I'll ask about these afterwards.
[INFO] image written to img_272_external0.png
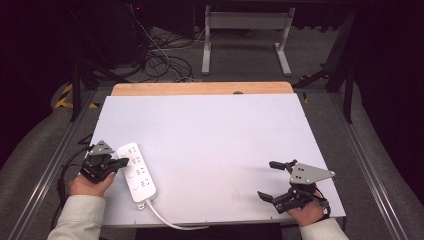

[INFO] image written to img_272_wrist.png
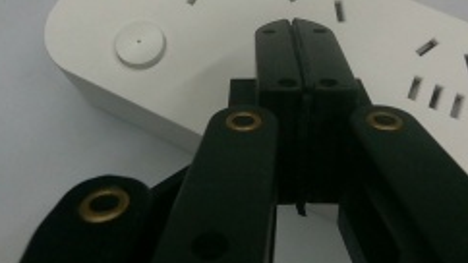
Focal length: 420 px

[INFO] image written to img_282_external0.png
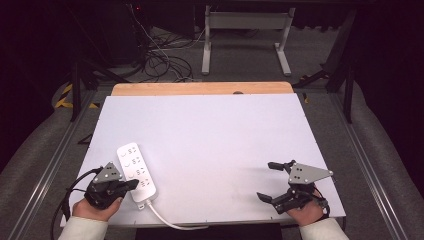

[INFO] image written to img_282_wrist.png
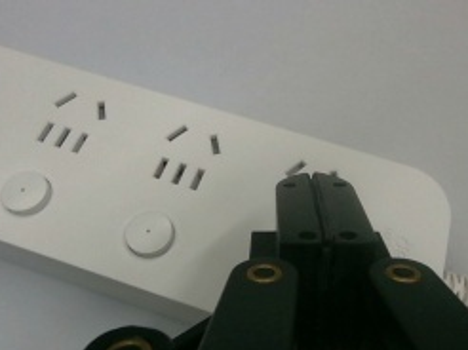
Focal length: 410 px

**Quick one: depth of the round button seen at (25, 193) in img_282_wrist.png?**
12.9 cm

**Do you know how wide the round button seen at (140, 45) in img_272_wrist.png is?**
1.5 cm

